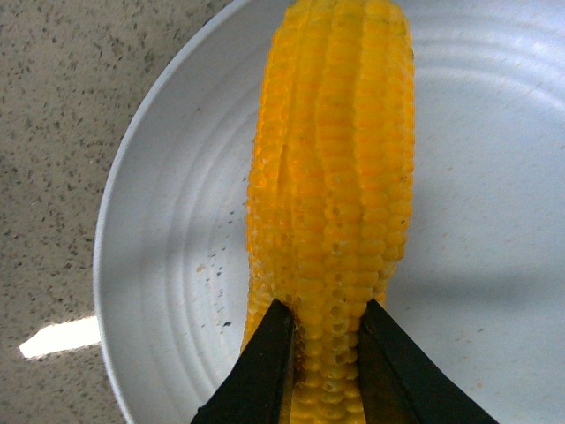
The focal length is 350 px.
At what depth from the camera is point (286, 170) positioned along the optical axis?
3.18 inches

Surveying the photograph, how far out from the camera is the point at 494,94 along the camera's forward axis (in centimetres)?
11.1

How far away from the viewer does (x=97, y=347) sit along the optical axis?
0.16 metres

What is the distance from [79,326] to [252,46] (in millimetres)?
142

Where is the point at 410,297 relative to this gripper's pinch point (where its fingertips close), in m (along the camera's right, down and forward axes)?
(0.038, 0.007, 0.026)

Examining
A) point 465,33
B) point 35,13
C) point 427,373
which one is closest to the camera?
point 427,373

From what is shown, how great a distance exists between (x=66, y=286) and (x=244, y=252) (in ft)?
0.28

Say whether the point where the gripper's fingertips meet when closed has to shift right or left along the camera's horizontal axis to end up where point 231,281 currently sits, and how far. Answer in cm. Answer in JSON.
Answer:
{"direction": "left", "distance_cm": 2.8}

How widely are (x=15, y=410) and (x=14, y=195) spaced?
0.11 meters

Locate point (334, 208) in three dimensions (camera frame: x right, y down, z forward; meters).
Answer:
(0.011, -0.002, 0.078)

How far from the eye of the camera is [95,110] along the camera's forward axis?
14.0cm

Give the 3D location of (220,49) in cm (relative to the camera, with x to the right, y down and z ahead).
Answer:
(-1.8, -4.7, 10.0)

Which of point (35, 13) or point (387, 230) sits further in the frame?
point (35, 13)

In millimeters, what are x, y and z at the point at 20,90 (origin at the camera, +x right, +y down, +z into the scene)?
(-109, -52, 145)

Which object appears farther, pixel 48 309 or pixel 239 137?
pixel 48 309

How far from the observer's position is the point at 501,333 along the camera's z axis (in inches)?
4.84

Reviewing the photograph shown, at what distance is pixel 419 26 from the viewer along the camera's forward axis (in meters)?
0.10

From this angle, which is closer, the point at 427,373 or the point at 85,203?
the point at 427,373

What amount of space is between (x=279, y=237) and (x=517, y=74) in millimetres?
92

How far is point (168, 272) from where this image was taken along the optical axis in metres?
0.13

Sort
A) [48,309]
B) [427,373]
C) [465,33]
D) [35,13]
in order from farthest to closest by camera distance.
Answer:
[48,309], [35,13], [465,33], [427,373]

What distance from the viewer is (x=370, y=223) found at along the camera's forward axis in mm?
78

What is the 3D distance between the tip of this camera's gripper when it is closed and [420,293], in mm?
49

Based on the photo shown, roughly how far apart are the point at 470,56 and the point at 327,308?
0.294ft

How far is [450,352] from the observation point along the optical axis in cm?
12.7

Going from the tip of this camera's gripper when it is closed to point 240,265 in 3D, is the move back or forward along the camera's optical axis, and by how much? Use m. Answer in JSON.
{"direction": "forward", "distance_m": 0.035}
